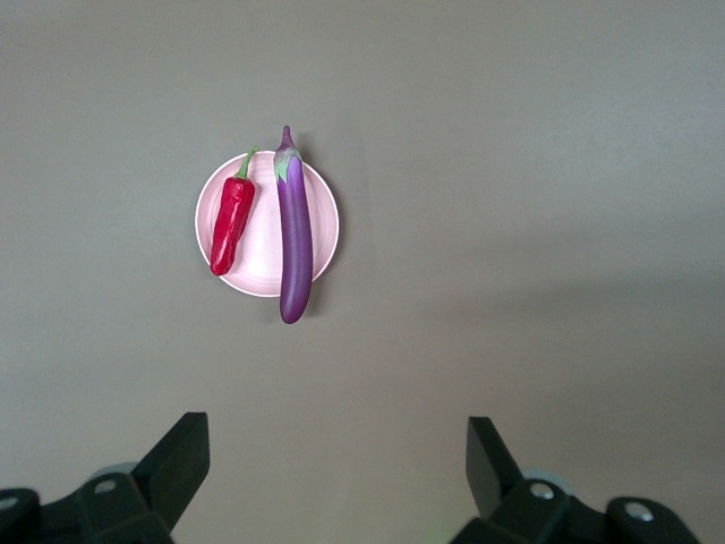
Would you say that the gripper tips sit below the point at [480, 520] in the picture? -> No.
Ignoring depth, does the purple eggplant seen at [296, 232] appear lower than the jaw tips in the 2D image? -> No.
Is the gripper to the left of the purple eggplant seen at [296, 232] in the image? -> No
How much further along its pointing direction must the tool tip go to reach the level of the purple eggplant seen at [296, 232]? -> In the pointing direction, the distance still to close between the jaws and the purple eggplant seen at [296, 232] is 39.4 cm.
